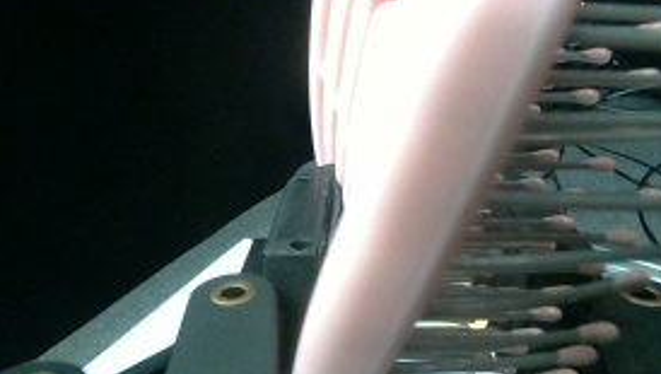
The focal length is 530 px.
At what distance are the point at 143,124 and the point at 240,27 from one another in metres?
0.310

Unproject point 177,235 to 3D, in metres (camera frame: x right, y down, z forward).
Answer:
(-0.364, 0.115, 1.271)

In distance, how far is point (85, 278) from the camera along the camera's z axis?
44.71 inches

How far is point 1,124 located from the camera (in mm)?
933

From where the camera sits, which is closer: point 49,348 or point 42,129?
point 42,129

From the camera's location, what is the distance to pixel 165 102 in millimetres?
1133

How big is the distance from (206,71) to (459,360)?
1179 mm

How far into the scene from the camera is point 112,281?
3.889 ft

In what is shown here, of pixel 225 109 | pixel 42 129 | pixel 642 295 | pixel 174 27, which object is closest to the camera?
pixel 642 295

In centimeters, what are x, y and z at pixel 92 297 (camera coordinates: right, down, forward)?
(-51.5, 24.1, 116.3)

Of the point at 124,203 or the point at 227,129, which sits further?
the point at 227,129

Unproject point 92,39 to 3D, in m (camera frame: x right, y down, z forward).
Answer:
(-0.439, -0.273, 0.987)

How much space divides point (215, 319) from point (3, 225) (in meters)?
1.094

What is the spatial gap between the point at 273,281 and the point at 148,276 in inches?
49.51

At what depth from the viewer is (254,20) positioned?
1.228 meters

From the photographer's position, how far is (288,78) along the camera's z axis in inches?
53.89

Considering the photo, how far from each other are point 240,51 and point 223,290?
121.6 cm

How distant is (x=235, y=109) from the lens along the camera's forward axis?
1.277 metres

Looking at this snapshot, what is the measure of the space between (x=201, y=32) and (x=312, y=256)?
3.754 feet

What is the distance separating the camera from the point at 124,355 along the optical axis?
0.504m

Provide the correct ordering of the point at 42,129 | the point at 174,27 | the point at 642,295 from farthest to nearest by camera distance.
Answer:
the point at 174,27 → the point at 42,129 → the point at 642,295

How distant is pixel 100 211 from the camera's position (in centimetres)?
111.0

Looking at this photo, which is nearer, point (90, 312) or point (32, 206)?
point (32, 206)
